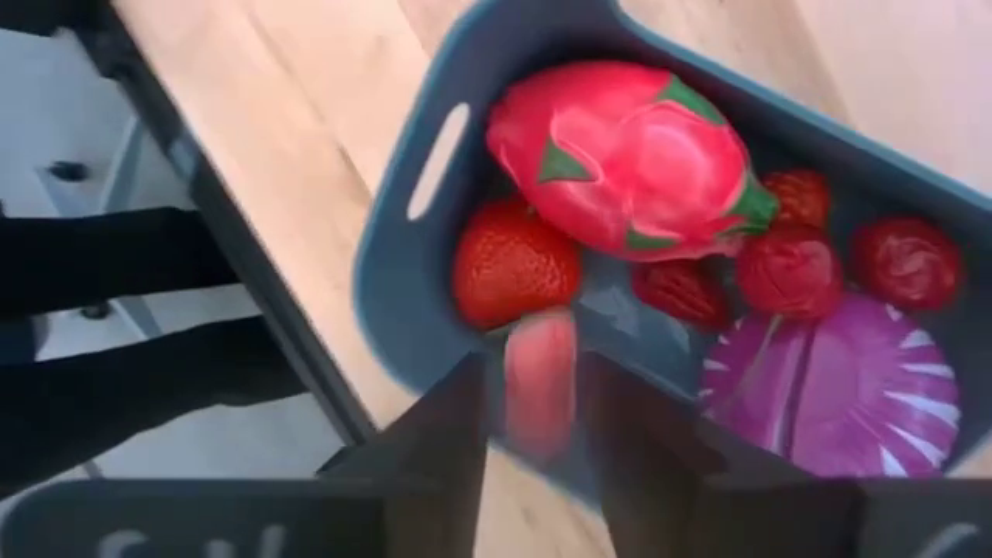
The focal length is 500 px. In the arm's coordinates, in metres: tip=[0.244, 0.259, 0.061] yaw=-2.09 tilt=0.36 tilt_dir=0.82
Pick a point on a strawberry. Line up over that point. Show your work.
Strawberry: pixel (515, 264)
Going straight down, the gripper lands at: (543, 362)
Gap right in the image: about -0.016 m
Gap up in the image: about 0.015 m
Image right, in the arm's axes = (cos(yaw), sin(yaw)) = (cos(-2.09), sin(-2.09)) = (-0.496, -0.868)
Image up, in the arm's axes = (-sin(yaw), cos(yaw)) = (0.868, -0.496)
Move = gap right * image right + gap up * image up = -0.016 * (-0.496, -0.868) + 0.015 * (0.868, -0.496) = (0.021, 0.006) m
Target = tip + move = (0.244, 0.259) + (0.021, 0.006) = (0.265, 0.265) m
Length of the move = sqrt(0.021^2 + 0.006^2) = 0.022 m
Lined up already (within 0.02 m)? 0.022 >= 0.02, so no
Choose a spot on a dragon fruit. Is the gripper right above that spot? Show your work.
Dragon fruit: pixel (628, 154)
Going straight down, the gripper lands at: (543, 362)
Gap right in the image: about 0.012 m
Gap up in the image: about 0.045 m
Image right, in the arm's axes = (cos(yaw), sin(yaw)) = (cos(-2.09), sin(-2.09)) = (-0.496, -0.868)
Image up, in the arm's axes = (-sin(yaw), cos(yaw)) = (0.868, -0.496)
Move = gap right * image right + gap up * image up = 0.012 * (-0.496, -0.868) + 0.045 * (0.868, -0.496) = (0.033, -0.033) m
Target = tip + move = (0.244, 0.259) + (0.033, -0.033) = (0.277, 0.226) m
Length of the move = sqrt(0.033^2 + (-0.033)^2) = 0.047 m
Lined up (within 0.02 m)? 0.047 >= 0.02, so no
